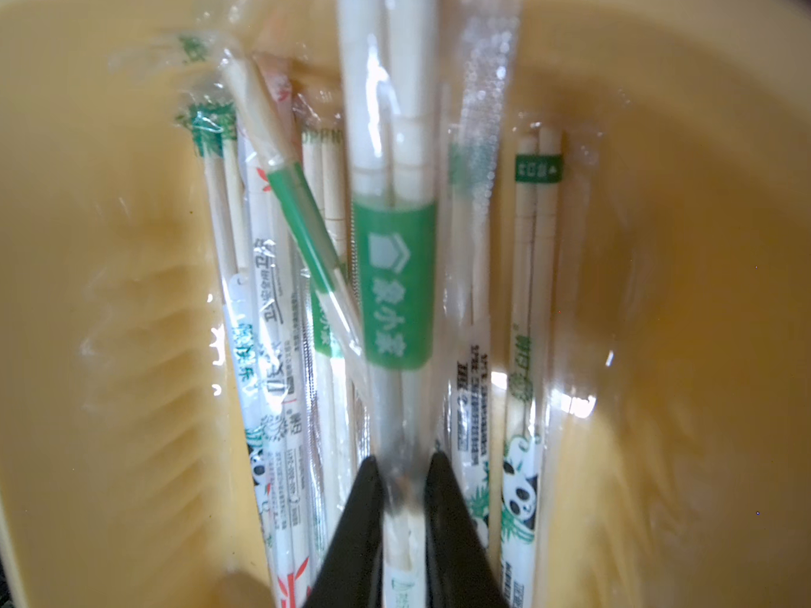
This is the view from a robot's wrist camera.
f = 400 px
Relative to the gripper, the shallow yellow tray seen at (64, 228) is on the left.
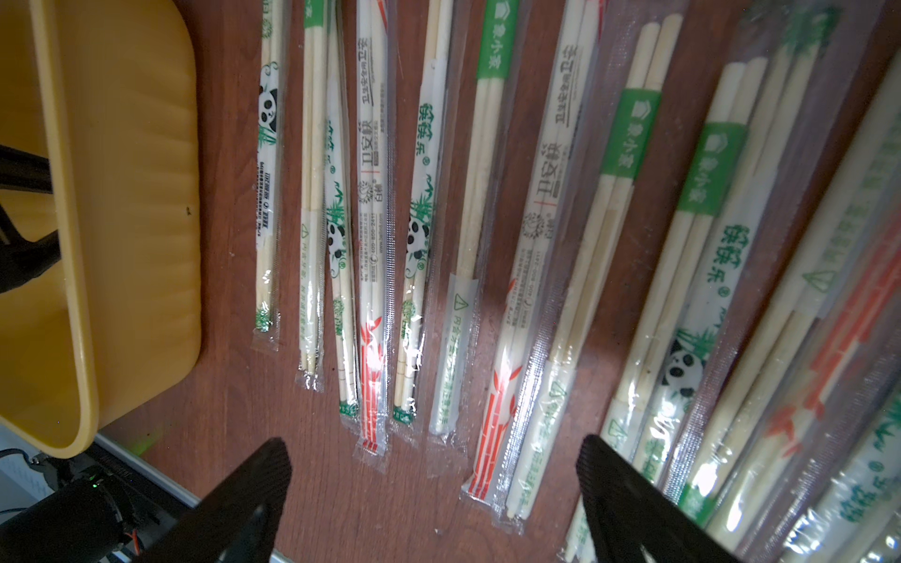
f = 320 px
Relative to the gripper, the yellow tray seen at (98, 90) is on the left.
